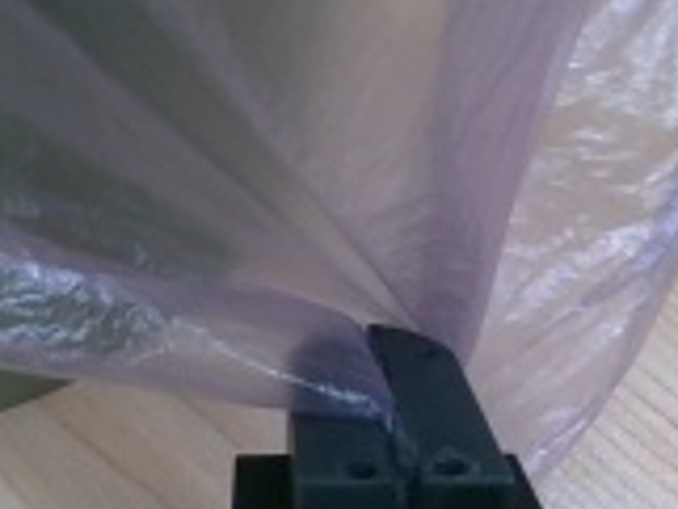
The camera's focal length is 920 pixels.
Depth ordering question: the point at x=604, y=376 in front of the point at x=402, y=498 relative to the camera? no
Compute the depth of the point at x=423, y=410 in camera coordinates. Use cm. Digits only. 9.0
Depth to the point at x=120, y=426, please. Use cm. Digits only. 13.6
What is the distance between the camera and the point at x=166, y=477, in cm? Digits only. 13.2
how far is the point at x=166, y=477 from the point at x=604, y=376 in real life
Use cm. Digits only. 7.0
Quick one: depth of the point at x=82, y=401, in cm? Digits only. 13.8
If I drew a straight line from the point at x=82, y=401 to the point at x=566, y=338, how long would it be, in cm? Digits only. 7.8
